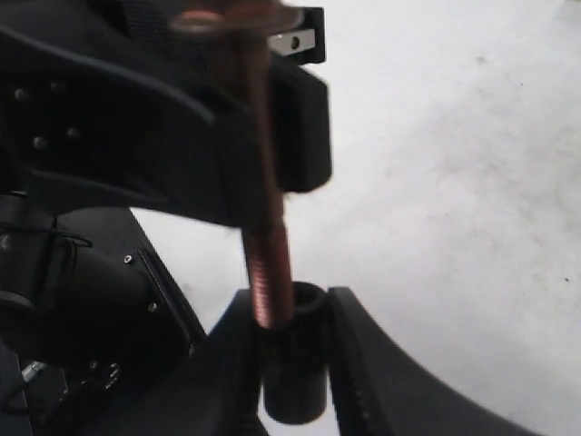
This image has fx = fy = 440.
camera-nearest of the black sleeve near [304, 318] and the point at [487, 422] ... the point at [487, 422]
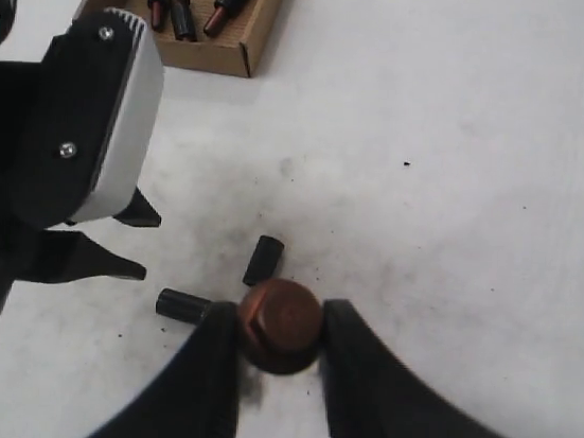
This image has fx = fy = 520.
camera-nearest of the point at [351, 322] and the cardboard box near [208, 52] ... the point at [351, 322]
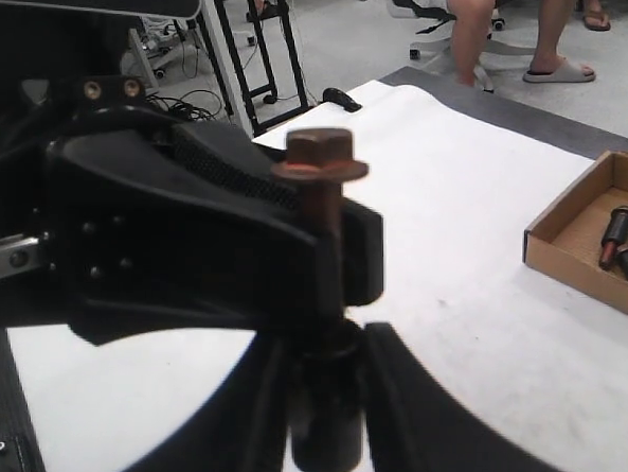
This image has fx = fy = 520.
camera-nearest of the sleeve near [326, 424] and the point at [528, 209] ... the sleeve near [326, 424]
